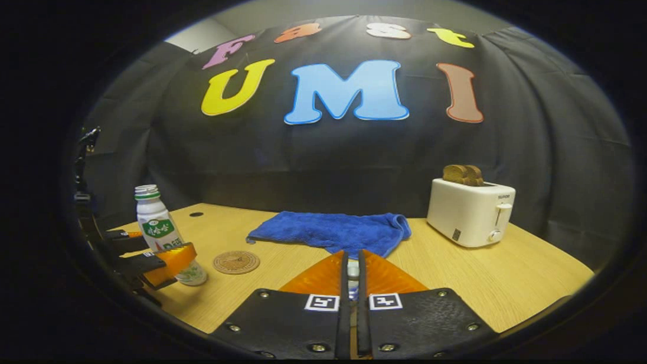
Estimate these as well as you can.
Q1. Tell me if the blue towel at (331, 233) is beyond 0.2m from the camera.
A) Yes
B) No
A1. A

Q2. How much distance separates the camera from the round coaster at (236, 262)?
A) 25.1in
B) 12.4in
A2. B

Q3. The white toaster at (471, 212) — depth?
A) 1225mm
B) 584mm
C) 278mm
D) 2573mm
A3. C

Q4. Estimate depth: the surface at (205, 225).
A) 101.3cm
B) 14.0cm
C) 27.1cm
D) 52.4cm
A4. D

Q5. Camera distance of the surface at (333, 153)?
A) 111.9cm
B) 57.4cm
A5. B

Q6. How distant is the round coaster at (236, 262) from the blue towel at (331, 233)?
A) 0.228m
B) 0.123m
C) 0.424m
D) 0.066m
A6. A

